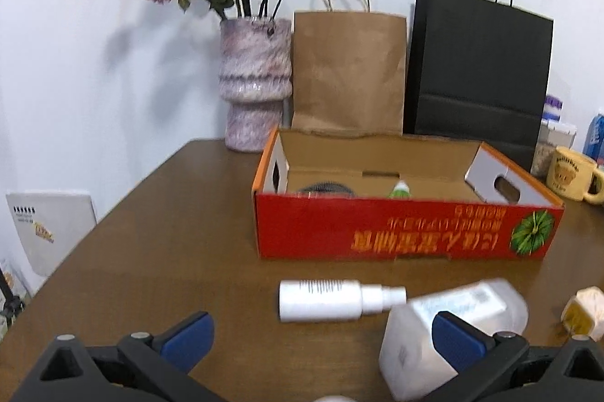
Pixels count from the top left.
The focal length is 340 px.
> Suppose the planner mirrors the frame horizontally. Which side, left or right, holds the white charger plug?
left
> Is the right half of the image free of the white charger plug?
no
